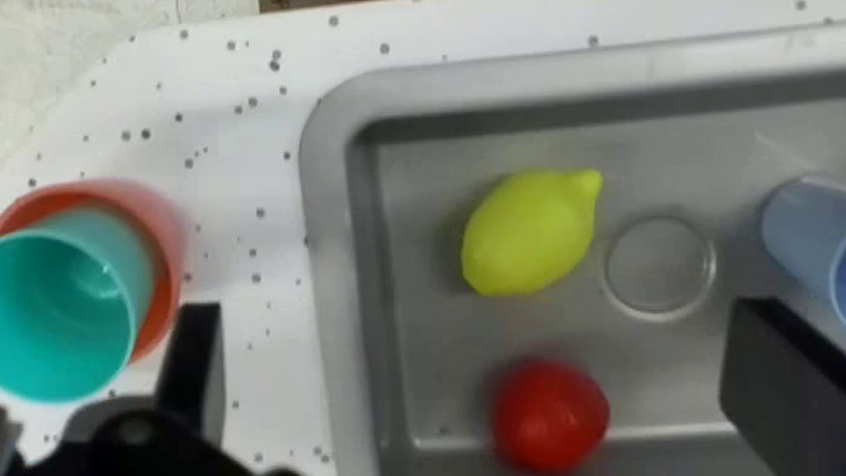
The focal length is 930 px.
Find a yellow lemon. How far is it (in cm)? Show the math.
Position in the image: (526, 241)
Opposite edges: (465, 232), (592, 232)
Size in pixels = 592 - 465 = 127 px
Physical size ≈ 4.5 cm
Distance from the camera = focal length * physical size / size in pixels = 930 * 4.5 / 127 = 33.0 cm
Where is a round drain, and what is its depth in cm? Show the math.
Position in the image: (661, 254)
Opposite edges: (605, 267), (714, 267)
Size in pixels = 714 - 605 = 109 px
Physical size ≈ 4.0 cm
Distance from the camera = focal length * physical size / size in pixels = 930 * 4.0 / 109 = 34.1 cm
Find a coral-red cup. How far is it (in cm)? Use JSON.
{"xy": [125, 197], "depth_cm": 27.2}
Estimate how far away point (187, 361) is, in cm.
13.3
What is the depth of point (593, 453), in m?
0.362
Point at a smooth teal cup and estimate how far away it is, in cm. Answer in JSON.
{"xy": [57, 282], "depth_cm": 29.4}
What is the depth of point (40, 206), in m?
0.268
